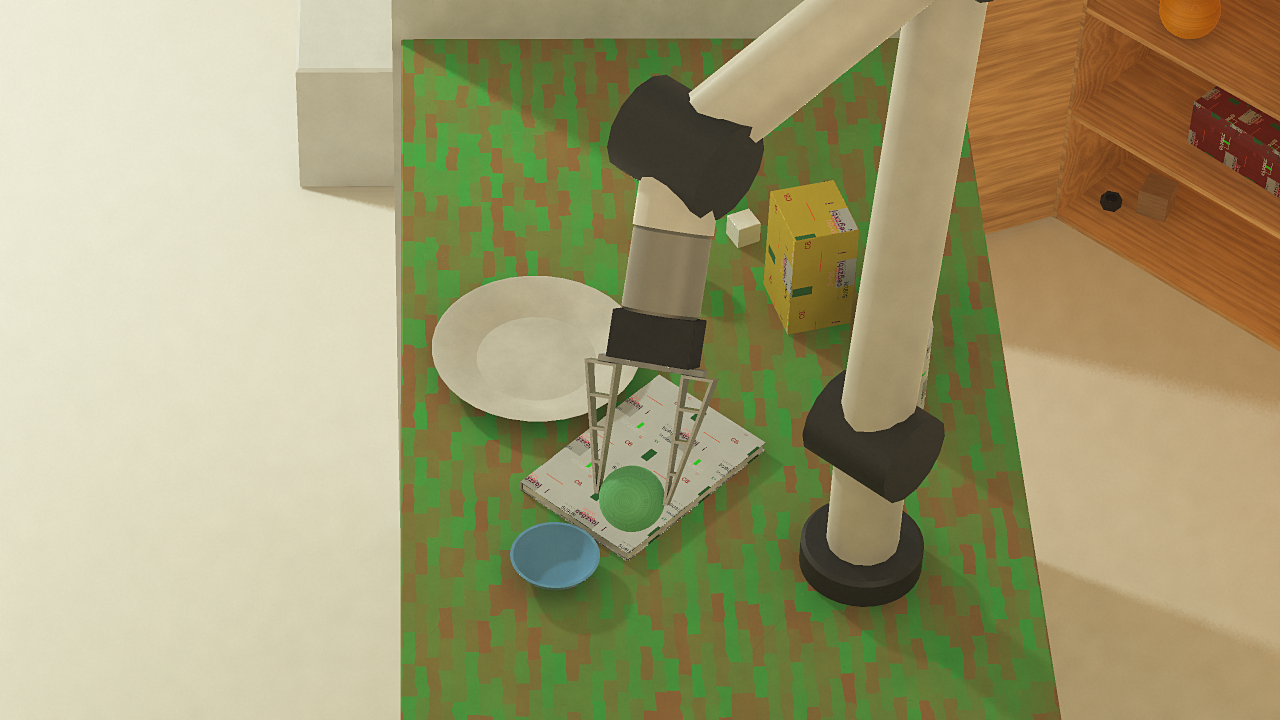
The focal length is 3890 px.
How far off is the bowl @ <555, 555> from whoever took this picture? 12.3 ft
From the camera, how far is the book @ <649, 450>? 12.6 ft
Of the two, the spot at <699, 183> and the plate @ <527, 347>, which is closest to the camera? The spot at <699, 183>
